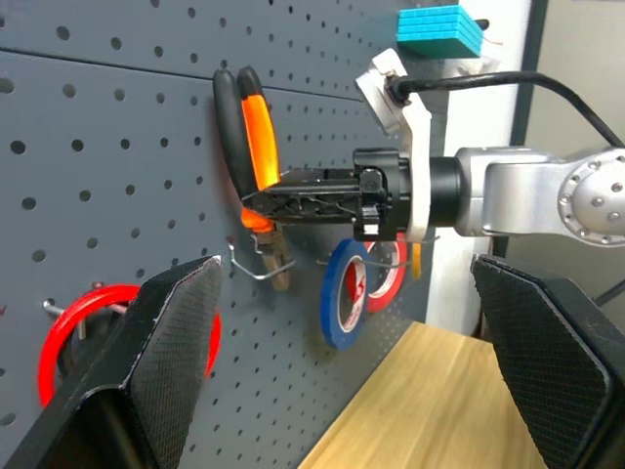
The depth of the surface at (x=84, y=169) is 0.183 m.
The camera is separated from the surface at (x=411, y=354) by 0.595 m.
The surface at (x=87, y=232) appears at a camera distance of 0.189 m.
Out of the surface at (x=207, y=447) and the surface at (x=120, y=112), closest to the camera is the surface at (x=120, y=112).
